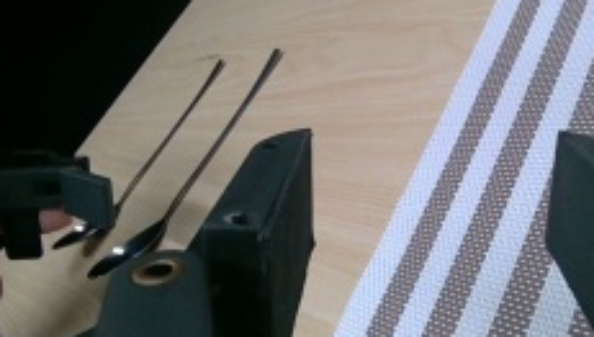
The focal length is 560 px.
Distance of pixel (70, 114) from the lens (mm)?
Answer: 1185 millimetres
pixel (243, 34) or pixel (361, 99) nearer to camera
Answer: pixel (361, 99)
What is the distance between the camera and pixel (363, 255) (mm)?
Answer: 216 millimetres
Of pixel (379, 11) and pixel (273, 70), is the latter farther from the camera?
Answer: yes
